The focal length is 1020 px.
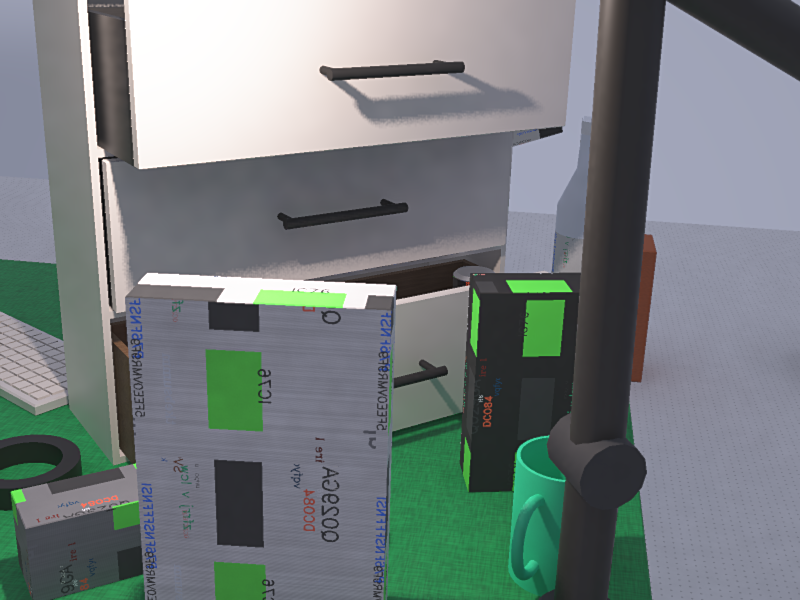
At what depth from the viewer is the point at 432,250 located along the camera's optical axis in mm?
1192

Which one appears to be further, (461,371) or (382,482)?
(461,371)

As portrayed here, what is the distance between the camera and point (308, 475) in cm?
76.9

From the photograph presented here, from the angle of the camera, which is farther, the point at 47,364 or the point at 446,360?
the point at 47,364

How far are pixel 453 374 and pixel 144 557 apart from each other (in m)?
0.452

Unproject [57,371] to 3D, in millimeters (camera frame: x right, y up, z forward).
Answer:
(-414, -86, 1234)

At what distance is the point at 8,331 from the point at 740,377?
9.395ft

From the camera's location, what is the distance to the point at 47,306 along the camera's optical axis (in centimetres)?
148.5

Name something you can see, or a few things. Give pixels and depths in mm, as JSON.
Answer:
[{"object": "box", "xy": [262, 436], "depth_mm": 760}]

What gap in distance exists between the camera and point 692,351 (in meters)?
3.838

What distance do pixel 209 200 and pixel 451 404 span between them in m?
0.362

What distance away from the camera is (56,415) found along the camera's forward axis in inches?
45.71

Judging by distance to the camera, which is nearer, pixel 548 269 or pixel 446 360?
pixel 446 360

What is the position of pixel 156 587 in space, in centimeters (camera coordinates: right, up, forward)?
(-19.4, -22.9, 81.3)

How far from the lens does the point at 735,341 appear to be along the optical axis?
3946 mm

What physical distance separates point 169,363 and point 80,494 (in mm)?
198

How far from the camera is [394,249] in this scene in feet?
3.809

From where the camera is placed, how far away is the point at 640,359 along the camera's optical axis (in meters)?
3.526
